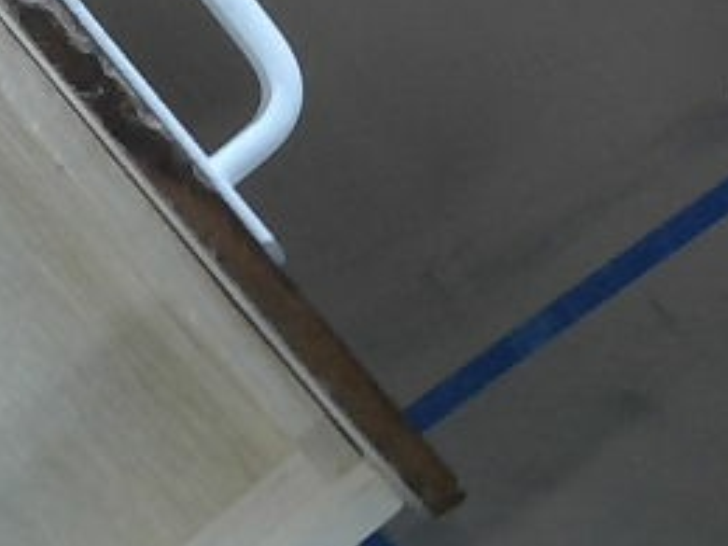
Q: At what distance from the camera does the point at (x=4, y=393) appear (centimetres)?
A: 31 cm or so.
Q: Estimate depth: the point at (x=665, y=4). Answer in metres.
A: Looks like 0.41 m.
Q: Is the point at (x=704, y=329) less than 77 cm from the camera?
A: Yes
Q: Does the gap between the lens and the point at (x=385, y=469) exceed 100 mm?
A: Yes
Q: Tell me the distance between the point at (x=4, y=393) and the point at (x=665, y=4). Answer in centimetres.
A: Estimated: 23 cm.
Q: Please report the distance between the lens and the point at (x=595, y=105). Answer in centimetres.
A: Depth: 41 cm.
